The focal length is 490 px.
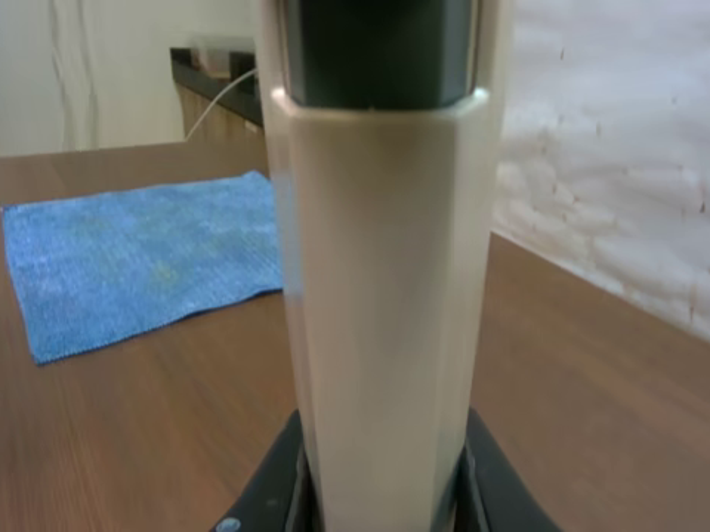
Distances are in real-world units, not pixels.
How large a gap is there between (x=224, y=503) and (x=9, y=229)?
1.355 feet

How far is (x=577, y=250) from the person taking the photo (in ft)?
1.722

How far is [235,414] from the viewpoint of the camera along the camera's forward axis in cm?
32.4

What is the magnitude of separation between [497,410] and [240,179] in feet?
1.605

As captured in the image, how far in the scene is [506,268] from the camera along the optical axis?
52.9 centimetres

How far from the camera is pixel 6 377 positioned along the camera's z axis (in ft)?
1.110

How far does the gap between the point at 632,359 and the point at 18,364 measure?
18.79 inches

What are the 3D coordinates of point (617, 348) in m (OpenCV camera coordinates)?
(0.233, 0.073, 0.415)

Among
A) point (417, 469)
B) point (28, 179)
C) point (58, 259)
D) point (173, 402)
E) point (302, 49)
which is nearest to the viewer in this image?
point (302, 49)

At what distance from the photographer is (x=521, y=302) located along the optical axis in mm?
470

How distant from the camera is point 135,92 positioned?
61.18 inches

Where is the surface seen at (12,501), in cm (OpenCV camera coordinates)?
(-18.0, 12.4, 26.2)

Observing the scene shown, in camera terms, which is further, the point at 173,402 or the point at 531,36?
the point at 531,36

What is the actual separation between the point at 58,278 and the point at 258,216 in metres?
0.218

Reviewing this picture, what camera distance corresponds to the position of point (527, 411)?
343mm

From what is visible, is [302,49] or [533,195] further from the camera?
[533,195]

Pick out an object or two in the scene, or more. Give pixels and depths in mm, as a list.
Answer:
- pipette (376, 281): 55 mm

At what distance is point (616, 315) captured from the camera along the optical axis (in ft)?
1.509
